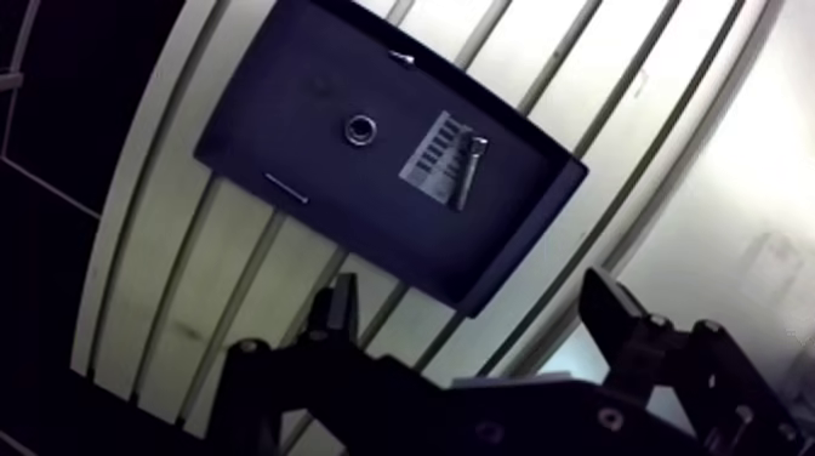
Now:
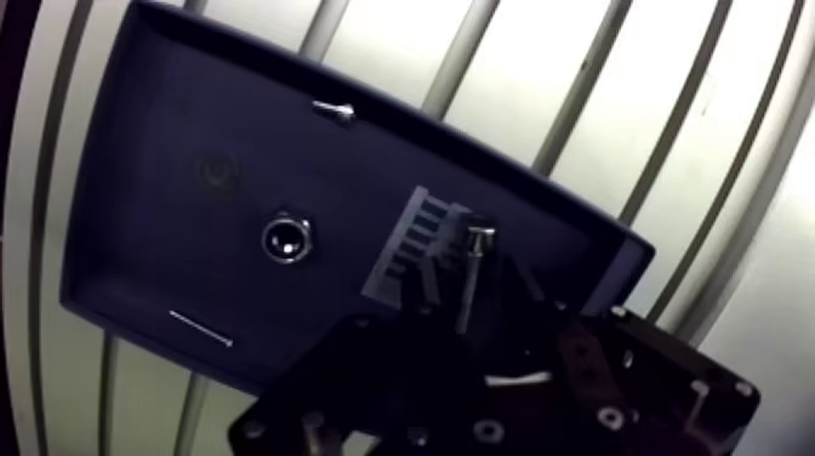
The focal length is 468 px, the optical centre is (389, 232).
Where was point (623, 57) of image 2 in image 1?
[582, 51]
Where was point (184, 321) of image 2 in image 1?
[274, 182]
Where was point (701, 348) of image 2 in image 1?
[631, 265]
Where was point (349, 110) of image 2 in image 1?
[411, 59]
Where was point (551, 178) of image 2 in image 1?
[528, 118]
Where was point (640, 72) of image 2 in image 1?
[593, 62]
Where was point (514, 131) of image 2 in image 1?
[506, 88]
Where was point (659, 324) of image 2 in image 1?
[599, 241]
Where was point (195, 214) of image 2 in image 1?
[301, 109]
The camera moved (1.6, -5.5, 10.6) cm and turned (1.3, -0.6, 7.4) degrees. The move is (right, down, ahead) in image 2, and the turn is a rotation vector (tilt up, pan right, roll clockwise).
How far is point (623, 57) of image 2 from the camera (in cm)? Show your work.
Match in image 1: (582, 51)
Lens distortion: too large to triangulate
Depth by eye: about 16.3 cm
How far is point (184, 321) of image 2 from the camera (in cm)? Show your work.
Match in image 1: (274, 182)
Lens distortion: too large to triangulate
Depth by eye: about 18.6 cm
